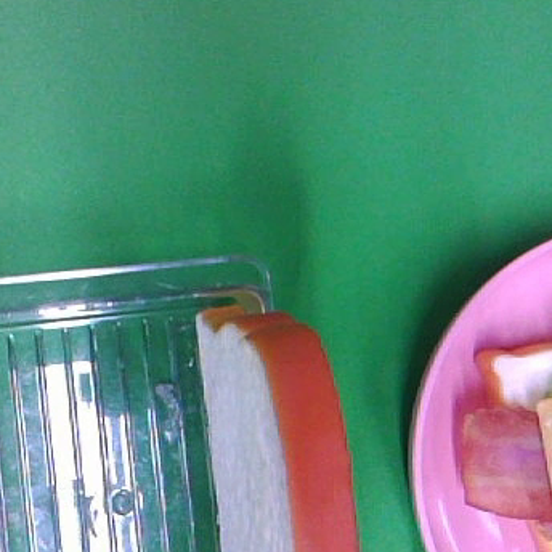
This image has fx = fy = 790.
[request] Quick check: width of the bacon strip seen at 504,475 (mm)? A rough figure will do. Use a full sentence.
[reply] A grasp on the bacon strip seen at 504,475 requires a jaw opening of about 35 millimetres.
